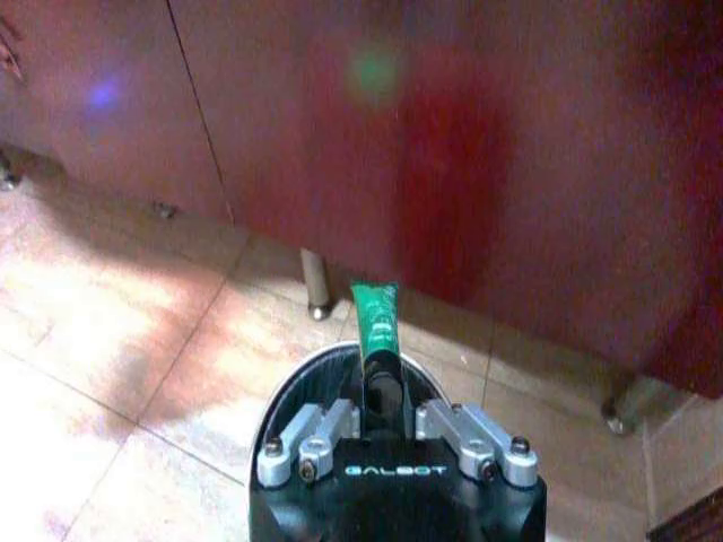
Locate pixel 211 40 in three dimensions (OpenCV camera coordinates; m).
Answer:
(-0.198, -0.231, 0.468)

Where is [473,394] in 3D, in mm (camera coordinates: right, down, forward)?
(213, 170, 725)

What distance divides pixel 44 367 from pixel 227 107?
0.62 m

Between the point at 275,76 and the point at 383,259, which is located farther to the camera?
the point at 383,259

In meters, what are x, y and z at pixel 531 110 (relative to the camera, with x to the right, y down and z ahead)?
(0.172, -0.132, 0.379)

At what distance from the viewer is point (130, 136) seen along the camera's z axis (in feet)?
2.10

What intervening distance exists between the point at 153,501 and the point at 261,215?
1.357 ft

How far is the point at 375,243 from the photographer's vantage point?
1.904 feet

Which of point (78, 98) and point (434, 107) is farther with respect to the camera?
point (78, 98)

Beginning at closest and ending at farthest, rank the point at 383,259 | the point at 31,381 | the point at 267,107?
1. the point at 267,107
2. the point at 383,259
3. the point at 31,381

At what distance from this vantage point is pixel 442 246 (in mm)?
534

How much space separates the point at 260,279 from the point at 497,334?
1.797 feet

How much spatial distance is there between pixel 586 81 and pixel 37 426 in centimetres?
97.2

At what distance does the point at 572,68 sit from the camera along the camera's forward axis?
343 millimetres

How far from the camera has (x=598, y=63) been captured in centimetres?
33.3

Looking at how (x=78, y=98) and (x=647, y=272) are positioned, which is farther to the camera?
(x=78, y=98)

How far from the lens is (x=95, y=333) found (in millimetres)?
800

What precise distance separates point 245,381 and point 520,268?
0.54 meters

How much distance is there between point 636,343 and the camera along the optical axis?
500 millimetres

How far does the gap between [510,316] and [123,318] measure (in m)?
0.81

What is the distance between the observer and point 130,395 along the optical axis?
726mm

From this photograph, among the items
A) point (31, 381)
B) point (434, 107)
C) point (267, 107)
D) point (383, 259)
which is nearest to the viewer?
point (434, 107)

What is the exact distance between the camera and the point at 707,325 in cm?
44.6
